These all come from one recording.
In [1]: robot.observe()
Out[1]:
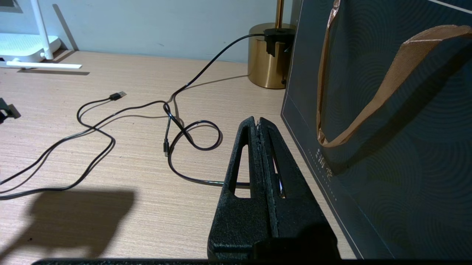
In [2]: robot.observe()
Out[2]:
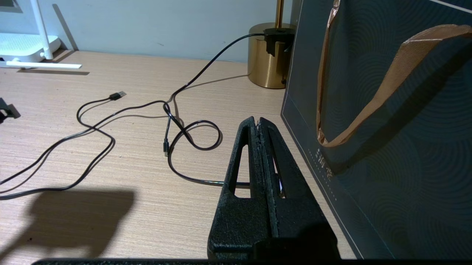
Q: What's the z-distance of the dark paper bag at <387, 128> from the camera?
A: The dark paper bag at <387, 128> sits about 21.1 cm away.
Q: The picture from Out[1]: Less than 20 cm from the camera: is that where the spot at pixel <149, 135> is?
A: no
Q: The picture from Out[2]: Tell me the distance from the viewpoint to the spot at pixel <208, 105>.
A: Approximately 49.7 cm.
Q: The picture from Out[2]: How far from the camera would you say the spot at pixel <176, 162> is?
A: 38.7 cm from the camera.
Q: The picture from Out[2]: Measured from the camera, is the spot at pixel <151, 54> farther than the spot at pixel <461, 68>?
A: yes
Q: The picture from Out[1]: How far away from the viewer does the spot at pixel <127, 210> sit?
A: Approximately 32.2 cm.
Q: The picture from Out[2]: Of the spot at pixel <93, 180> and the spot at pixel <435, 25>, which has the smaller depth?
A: It looks like the spot at pixel <435, 25> is nearer.
